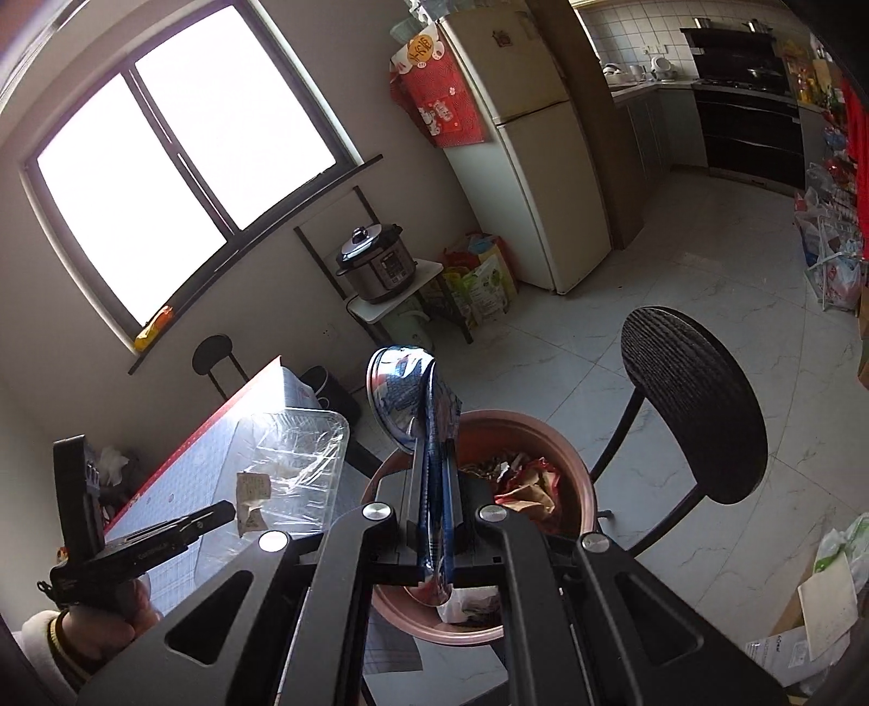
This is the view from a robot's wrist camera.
When adding a border on one side to centre the black stool at 212,349, which side is left without a border, left or right?

right

If the black stool at 212,349 and the rice cooker at 375,263 traded places, would the rice cooker at 375,263 then be on the right or left of the black stool at 212,349 in the photo?

left

